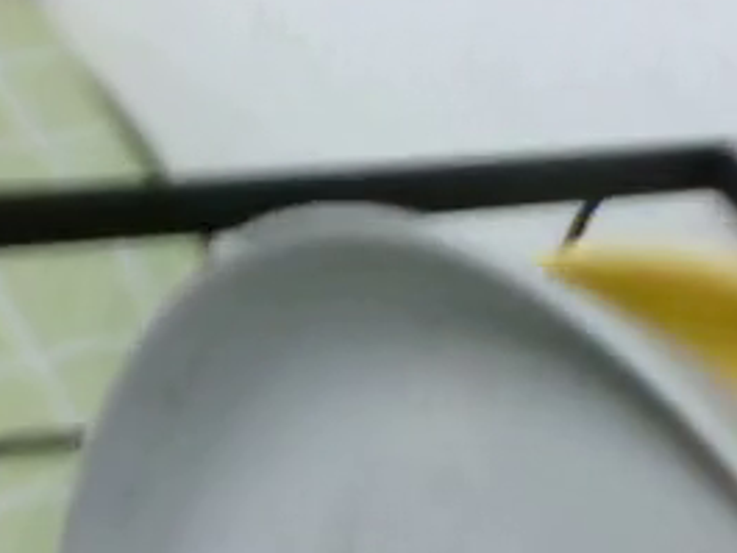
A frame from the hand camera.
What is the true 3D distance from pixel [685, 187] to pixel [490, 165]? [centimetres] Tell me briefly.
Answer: The distance is about 4.5 cm.
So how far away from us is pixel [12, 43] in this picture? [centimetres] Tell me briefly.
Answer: 56.4 cm from the camera.
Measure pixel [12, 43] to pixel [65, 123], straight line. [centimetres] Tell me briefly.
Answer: Approximately 4.7 cm.
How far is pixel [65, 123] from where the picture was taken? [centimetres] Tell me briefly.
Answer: 53.4 cm.
